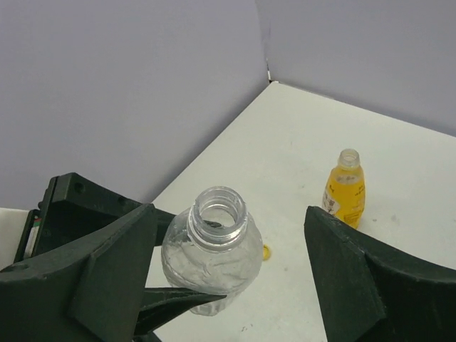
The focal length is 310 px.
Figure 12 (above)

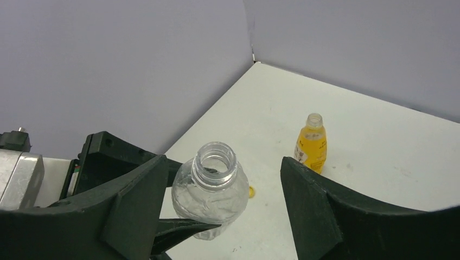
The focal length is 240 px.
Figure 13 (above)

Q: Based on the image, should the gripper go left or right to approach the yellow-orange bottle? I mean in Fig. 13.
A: Right.
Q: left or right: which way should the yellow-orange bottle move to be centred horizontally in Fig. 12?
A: Left.
